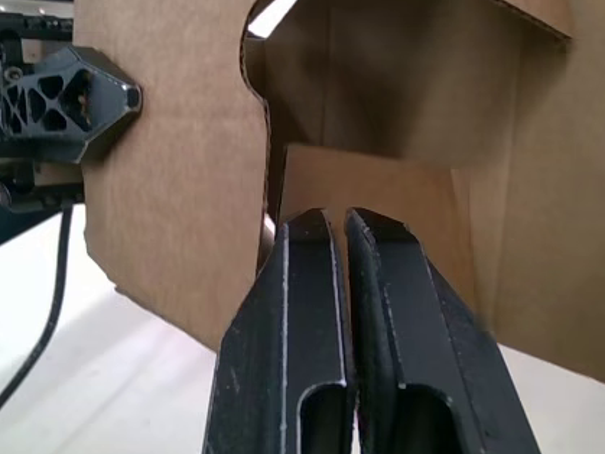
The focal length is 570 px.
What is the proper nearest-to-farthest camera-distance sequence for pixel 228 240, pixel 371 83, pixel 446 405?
1. pixel 446 405
2. pixel 228 240
3. pixel 371 83

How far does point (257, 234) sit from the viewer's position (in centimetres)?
9.3

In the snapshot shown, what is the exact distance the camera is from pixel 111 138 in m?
0.129

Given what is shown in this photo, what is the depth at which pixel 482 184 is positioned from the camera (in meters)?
0.122

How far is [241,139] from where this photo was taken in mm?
93

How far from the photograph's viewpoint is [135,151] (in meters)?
0.124

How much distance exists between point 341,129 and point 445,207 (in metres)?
0.046

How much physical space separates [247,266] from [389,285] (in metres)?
0.031

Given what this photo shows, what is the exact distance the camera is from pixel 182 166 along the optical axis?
10.9 centimetres

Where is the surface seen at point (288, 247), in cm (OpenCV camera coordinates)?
(-0.2, 0.3, 7.7)

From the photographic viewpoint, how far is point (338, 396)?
0.061 meters

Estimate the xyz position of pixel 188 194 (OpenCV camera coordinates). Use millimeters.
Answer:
(-21, -6, 108)

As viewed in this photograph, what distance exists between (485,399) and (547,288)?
0.056 m

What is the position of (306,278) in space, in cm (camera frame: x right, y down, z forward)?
(0.1, 0.6, 7.2)

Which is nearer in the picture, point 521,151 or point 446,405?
point 446,405

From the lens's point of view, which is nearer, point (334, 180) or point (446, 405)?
point (446, 405)

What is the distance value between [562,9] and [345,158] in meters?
0.047

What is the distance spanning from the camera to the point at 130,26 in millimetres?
121

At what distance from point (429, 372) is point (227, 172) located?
0.164 ft

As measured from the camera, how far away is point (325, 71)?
0.519 feet

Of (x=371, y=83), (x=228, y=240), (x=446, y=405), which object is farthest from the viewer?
(x=371, y=83)

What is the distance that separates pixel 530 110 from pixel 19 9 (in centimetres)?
15.6
